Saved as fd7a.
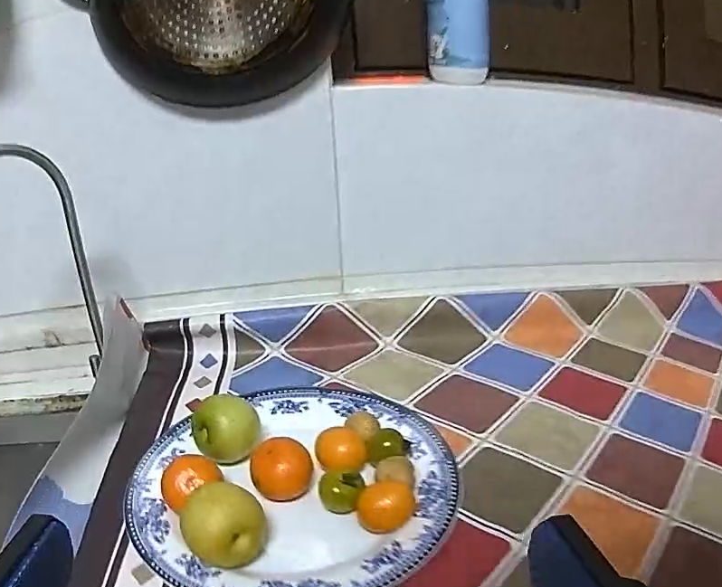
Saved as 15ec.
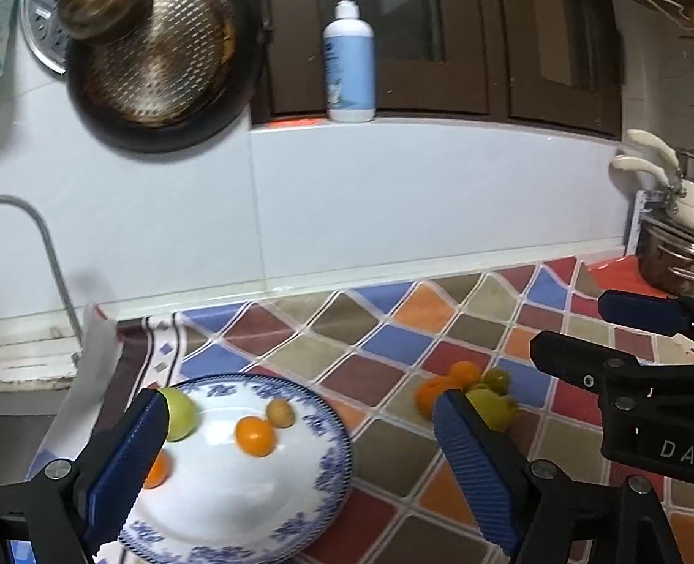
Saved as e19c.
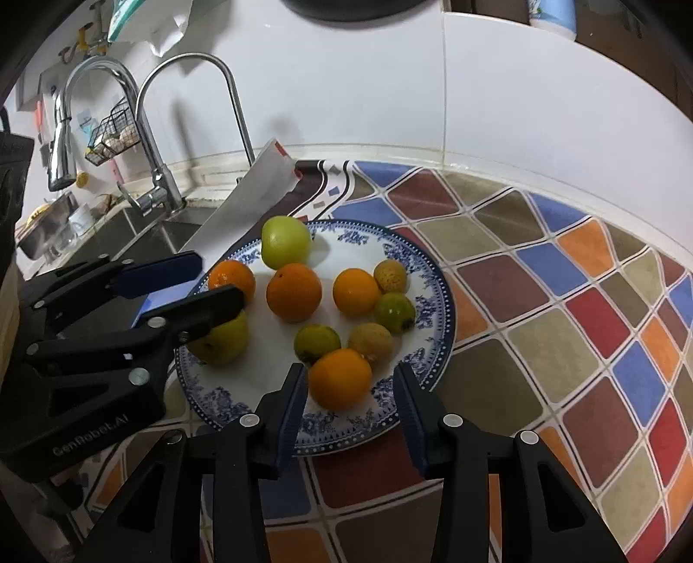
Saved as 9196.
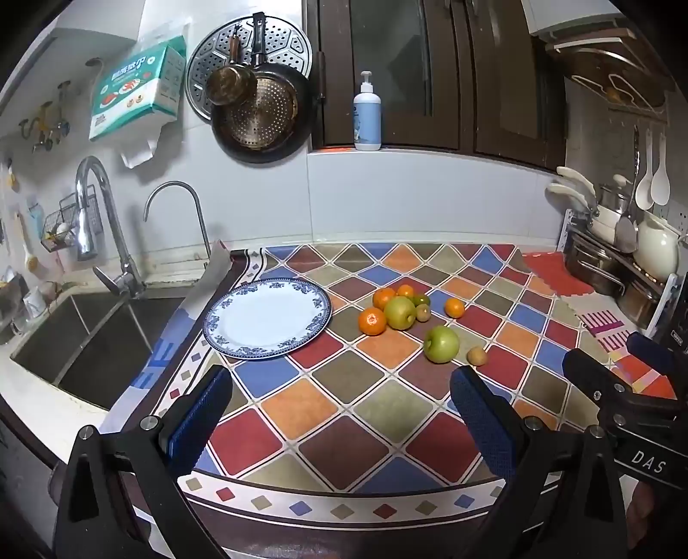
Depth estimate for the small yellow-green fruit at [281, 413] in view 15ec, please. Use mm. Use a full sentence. The small yellow-green fruit at [281, 413] in view 15ec appears at a camera distance of 313mm.
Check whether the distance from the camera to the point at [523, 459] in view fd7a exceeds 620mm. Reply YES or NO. NO
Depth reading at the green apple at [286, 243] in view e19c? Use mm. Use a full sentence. The camera sees the green apple at [286, 243] in view e19c at a depth of 212mm.
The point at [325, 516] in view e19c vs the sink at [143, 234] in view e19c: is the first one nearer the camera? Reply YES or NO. YES
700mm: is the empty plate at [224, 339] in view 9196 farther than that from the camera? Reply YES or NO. NO
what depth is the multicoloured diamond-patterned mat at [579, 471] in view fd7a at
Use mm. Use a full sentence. From where the picture was taken, the multicoloured diamond-patterned mat at [579, 471] in view fd7a is about 363mm away.
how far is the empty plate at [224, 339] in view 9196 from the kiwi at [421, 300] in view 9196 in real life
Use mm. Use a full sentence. The distance from the kiwi at [421, 300] in view 9196 to the empty plate at [224, 339] in view 9196 is 322mm.
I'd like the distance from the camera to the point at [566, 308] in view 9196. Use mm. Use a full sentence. The z-distance from the camera to the point at [566, 308] in view 9196 is 402mm.
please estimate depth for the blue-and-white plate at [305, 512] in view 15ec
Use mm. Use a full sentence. Measured from the camera, the blue-and-white plate at [305, 512] in view 15ec is 230mm away.
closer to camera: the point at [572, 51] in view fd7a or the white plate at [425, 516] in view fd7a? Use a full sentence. Depth-wise, of the point at [572, 51] in view fd7a and the white plate at [425, 516] in view fd7a, the nearer is the white plate at [425, 516] in view fd7a.
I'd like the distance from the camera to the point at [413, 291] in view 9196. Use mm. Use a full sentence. The z-distance from the camera to the point at [413, 291] in view 9196 is 446mm.
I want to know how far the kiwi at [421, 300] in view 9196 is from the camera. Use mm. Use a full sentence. Along the camera's viewing axis, the kiwi at [421, 300] in view 9196 is 425mm out.
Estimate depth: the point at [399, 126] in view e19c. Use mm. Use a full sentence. In camera coordinates, the point at [399, 126] in view e19c has a depth of 277mm.
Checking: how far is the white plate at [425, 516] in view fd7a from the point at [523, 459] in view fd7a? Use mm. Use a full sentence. Taking depth into account, the white plate at [425, 516] in view fd7a and the point at [523, 459] in view fd7a are 102mm apart.
